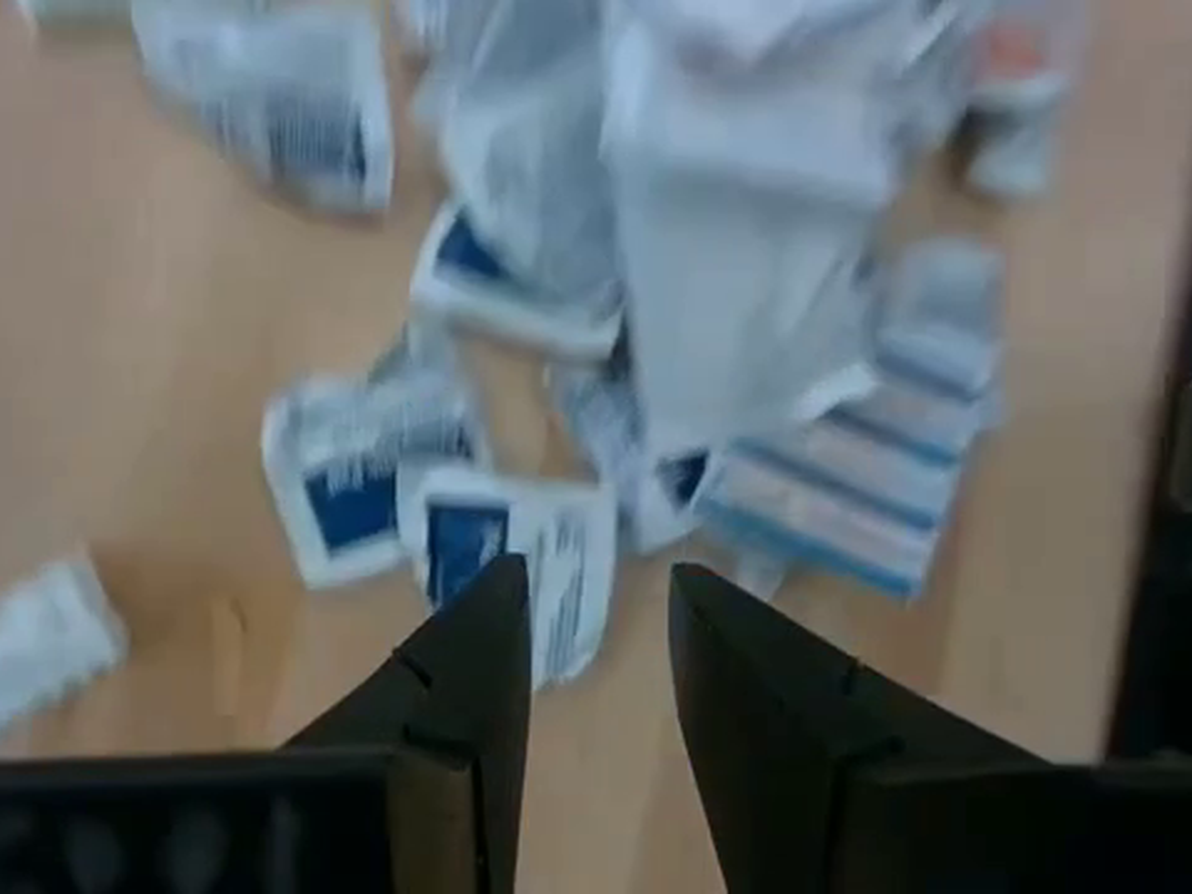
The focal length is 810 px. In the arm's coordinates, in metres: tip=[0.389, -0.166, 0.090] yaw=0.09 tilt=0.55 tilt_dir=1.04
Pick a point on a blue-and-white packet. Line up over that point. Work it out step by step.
Blue-and-white packet: pixel (572, 552)
Where the gripper would land: (469, 569)
Error right in the picture ~ 0.021 m
Error up in the picture ~ 0.004 m
Picture right, in the arm's axes = (cos(yaw), sin(yaw)) = (cos(0.09), sin(0.09)) = (0.996, 0.090)
Picture up, in the arm's axes = (-sin(yaw), cos(yaw)) = (-0.090, 0.996)
Move = error right * picture right + error up * picture up = 0.021 * (0.996, 0.090) + 0.004 * (-0.090, 0.996) = (0.021, 0.006) m
Target = tip + move = (0.389, -0.166) + (0.021, 0.006) = (0.410, -0.160) m
Distance to move = sqrt(0.021**2 + 0.006**2) = 0.022 m
Already lined up (within 0.02 m)? 0.022 >= 0.02, so no
